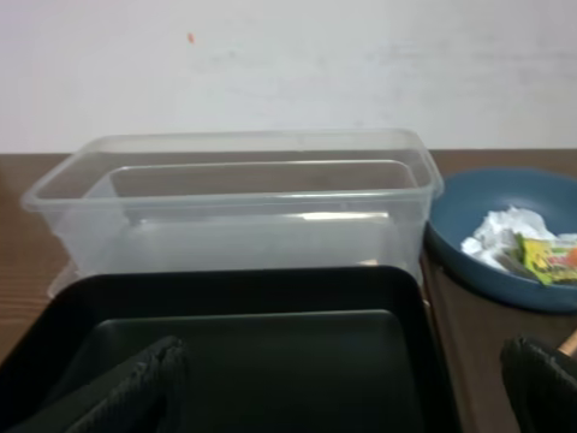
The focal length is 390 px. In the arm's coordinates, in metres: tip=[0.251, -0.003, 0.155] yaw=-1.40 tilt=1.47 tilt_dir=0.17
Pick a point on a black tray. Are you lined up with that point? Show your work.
Black tray: at (317, 360)
Spot straight below the gripper: below the picture
Gap right in the picture ≈ -0.015 m
Gap up in the picture ≈ 0.123 m
Picture right, in the arm's axes = (cos(yaw), sin(yaw)) = (cos(-1.40), sin(-1.40)) = (0.170, -0.985)
Picture up, in the arm's axes = (-sin(yaw), cos(yaw)) = (0.985, 0.170)
Move = gap right × picture right + gap up × picture up = -0.015 × (0.170, -0.985) + 0.123 × (0.985, 0.170) = (0.119, 0.036) m
Goal = tip + move = (0.251, -0.003) + (0.119, 0.036) = (0.370, 0.033) m
Length of the move = √(0.119² + 0.036²) = 0.124 m
Lined up (within 0.02 m)? 0.124 ≥ 0.02, so no
